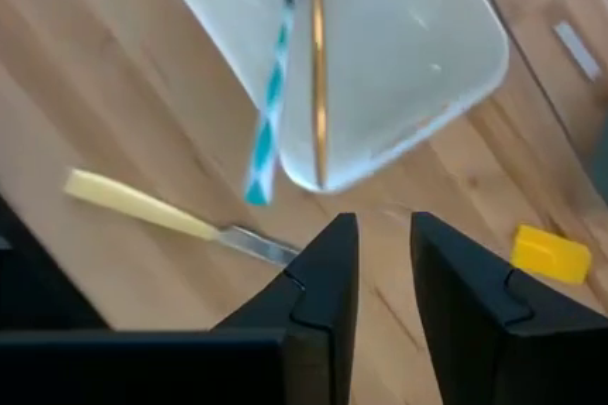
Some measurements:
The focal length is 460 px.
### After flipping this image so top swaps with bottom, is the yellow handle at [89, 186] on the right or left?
left

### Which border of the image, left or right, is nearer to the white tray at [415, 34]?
right

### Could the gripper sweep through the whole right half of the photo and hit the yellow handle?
no

